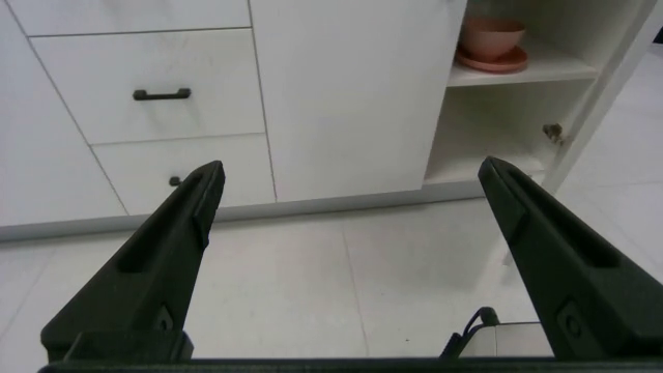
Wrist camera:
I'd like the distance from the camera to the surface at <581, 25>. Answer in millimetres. about 790mm
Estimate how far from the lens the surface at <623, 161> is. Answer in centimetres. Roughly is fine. about 117cm
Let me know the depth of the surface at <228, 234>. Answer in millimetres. about 913mm
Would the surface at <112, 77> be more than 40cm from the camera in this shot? yes
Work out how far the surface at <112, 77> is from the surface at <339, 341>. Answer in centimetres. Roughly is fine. about 68cm
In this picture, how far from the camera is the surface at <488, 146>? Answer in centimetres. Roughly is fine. about 101cm
